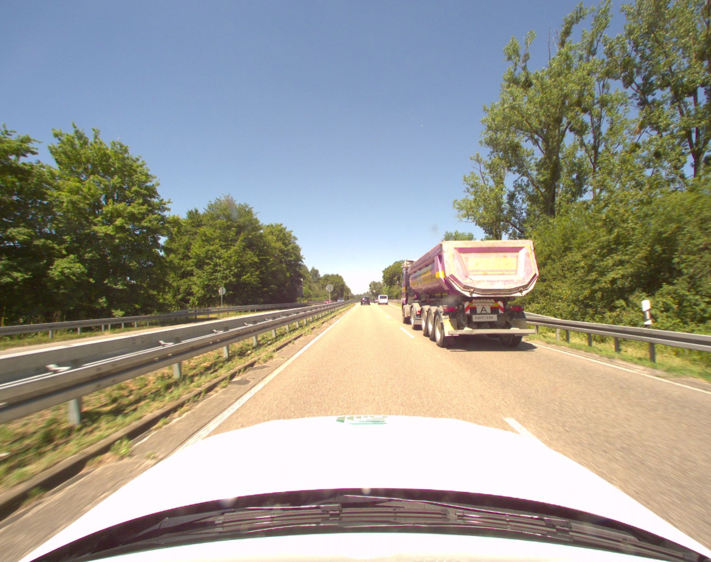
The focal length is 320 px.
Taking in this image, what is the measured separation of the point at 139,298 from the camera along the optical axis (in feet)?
66.9

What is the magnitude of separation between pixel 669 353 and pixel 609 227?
617 cm

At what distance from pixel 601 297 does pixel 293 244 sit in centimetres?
5558

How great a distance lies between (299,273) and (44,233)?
5194cm

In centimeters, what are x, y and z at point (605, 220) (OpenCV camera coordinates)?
(927, -217, 1178)

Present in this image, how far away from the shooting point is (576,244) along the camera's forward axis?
55.6 feet

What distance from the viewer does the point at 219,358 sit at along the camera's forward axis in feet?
25.2

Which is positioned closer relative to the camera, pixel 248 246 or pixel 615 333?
pixel 615 333

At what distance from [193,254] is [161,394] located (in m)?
36.0

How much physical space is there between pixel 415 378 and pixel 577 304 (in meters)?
12.5

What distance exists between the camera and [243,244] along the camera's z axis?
141 ft

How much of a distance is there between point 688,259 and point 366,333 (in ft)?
36.6

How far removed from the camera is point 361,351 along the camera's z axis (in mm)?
8890

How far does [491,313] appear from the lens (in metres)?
8.21

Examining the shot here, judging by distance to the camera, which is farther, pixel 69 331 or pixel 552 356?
pixel 69 331

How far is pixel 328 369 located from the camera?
664 centimetres

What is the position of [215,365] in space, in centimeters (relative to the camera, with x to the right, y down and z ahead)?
(-298, 177, 664)

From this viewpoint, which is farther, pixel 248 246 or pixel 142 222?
pixel 248 246

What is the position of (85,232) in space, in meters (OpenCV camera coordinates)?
(-14.63, -2.57, 17.37)

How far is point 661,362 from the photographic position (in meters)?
6.66

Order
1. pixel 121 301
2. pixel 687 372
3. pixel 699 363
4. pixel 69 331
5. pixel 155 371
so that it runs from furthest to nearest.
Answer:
pixel 121 301 → pixel 69 331 → pixel 699 363 → pixel 687 372 → pixel 155 371

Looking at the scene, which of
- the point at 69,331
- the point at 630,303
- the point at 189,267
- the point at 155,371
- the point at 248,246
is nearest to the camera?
the point at 155,371

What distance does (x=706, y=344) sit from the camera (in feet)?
19.4
